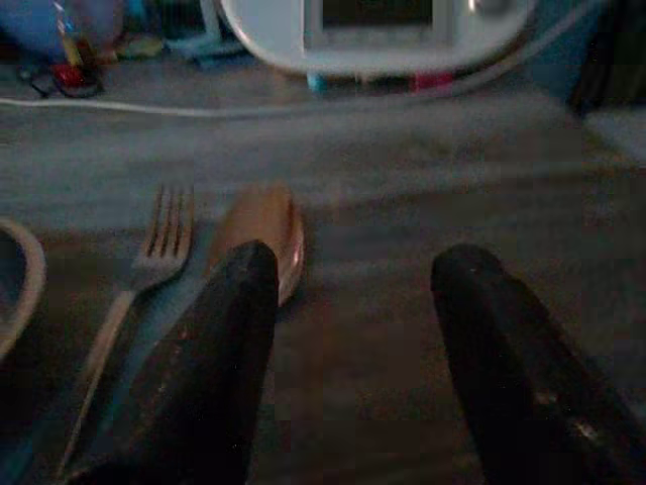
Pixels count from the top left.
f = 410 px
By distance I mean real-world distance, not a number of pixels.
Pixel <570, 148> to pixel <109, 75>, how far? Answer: 0.396 m.
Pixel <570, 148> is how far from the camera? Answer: 0.251 m.
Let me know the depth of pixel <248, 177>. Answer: 0.236 m.
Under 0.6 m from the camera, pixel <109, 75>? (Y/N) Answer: Y.
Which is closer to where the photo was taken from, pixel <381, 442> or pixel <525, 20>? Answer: Pixel <381, 442>.
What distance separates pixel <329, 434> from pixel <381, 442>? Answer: 0.015 m.
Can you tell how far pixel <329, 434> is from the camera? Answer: 0.119 m.
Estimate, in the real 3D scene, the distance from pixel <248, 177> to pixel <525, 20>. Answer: 0.256 m.
